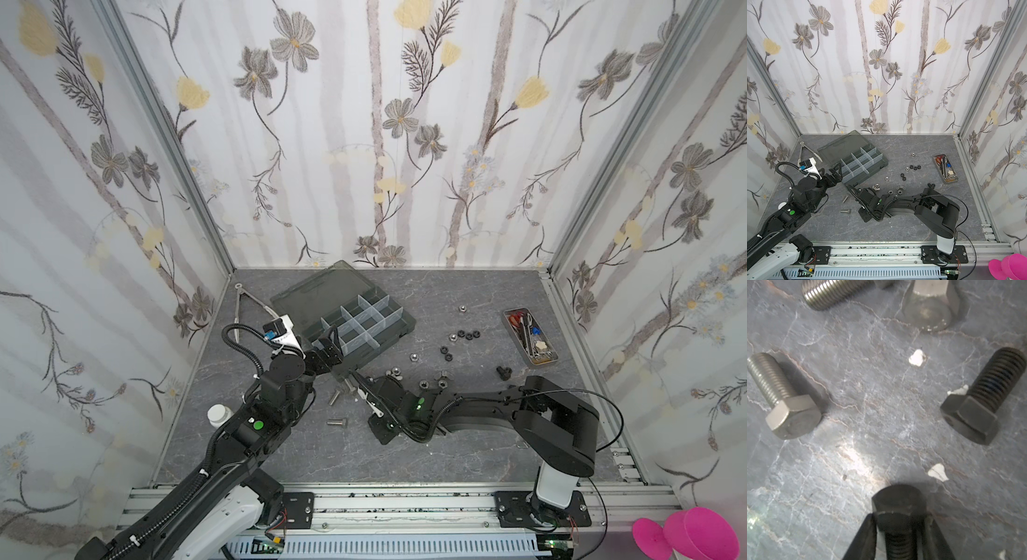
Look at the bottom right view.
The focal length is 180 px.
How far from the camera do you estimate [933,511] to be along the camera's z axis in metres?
0.10

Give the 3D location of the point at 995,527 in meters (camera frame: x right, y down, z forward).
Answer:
(0.056, 0.052, 0.088)

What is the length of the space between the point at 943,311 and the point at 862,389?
56 mm

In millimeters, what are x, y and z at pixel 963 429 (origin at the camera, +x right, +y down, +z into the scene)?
(35, 4, 79)

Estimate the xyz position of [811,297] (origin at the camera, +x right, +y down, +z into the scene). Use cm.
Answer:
(-4.1, -6.4, 10.3)

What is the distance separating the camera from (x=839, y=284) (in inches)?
3.87

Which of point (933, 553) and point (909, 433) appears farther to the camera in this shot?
point (909, 433)

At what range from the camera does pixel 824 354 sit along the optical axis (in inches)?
4.48

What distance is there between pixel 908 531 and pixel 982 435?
0.05m

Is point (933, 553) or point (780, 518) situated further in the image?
point (780, 518)

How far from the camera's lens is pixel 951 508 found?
0.09m

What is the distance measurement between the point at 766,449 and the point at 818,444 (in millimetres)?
37

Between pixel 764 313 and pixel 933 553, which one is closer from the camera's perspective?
pixel 933 553

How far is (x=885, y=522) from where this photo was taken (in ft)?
0.28

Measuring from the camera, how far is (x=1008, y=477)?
87 mm

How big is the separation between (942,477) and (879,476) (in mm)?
35

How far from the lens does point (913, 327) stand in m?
0.10

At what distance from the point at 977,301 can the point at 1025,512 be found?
0.342 feet

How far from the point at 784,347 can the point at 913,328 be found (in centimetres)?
8.3

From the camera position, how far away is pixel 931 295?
0.08m

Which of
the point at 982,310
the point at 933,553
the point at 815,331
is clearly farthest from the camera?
the point at 815,331

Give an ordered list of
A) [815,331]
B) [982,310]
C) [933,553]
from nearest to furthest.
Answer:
[933,553] < [982,310] < [815,331]

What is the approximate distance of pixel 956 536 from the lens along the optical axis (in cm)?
9.3
